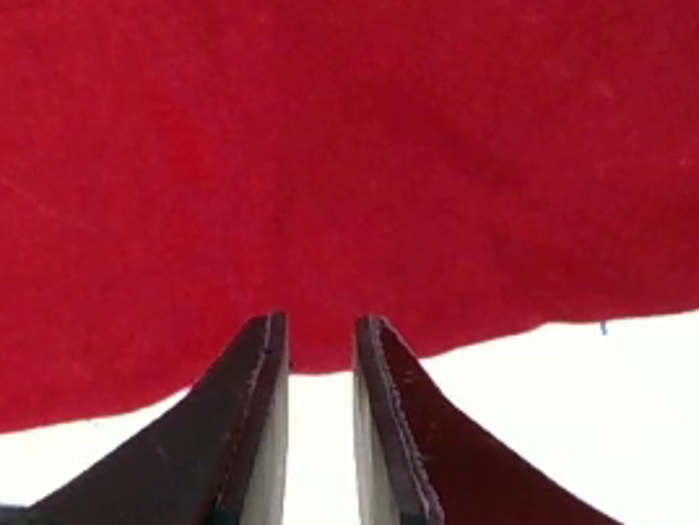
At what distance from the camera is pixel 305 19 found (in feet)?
0.711

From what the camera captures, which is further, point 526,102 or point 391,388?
point 526,102

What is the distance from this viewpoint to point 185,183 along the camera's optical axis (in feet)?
0.780

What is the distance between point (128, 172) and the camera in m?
0.240

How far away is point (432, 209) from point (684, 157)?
0.176 ft

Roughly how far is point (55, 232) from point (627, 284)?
136 millimetres

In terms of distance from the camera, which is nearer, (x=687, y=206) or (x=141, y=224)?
(x=687, y=206)

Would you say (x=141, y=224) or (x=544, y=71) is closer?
(x=544, y=71)

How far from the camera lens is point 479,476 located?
0.091 meters

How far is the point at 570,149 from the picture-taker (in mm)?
214

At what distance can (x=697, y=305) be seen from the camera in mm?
219

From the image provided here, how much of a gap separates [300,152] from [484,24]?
0.050 m

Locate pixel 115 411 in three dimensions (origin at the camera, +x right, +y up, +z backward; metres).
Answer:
(-0.061, -0.039, -0.267)

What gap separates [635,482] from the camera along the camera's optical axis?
0.248 m

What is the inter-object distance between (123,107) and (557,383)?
12.0 cm

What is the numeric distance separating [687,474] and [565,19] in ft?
0.368

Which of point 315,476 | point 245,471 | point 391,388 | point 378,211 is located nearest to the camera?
point 245,471

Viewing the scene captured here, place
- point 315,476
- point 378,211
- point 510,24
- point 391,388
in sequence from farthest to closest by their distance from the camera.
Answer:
point 315,476 → point 378,211 → point 510,24 → point 391,388

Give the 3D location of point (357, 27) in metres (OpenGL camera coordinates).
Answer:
(0.002, 0.050, -0.215)

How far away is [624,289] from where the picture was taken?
0.222 metres

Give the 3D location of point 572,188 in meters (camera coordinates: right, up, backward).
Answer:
(0.047, 0.016, -0.216)

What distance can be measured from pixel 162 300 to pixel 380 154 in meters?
0.068

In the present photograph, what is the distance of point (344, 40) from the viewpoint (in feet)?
0.709
